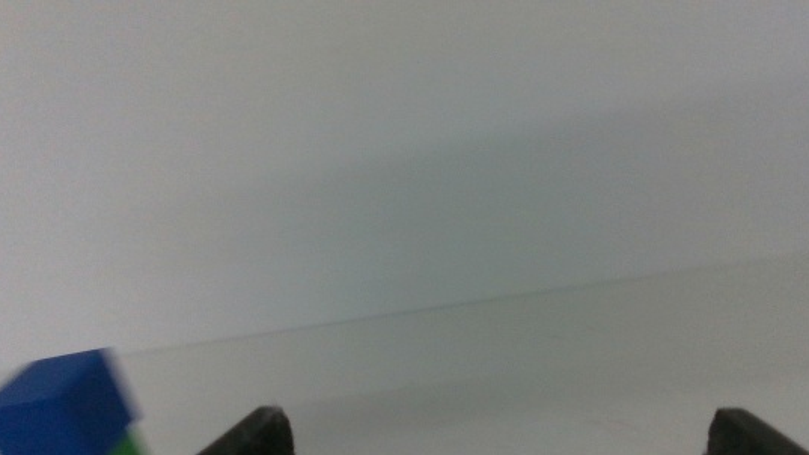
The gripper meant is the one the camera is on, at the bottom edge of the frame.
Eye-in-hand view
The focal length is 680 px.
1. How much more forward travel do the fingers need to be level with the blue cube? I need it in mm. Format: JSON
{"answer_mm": 208}
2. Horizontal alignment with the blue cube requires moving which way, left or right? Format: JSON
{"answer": "left"}
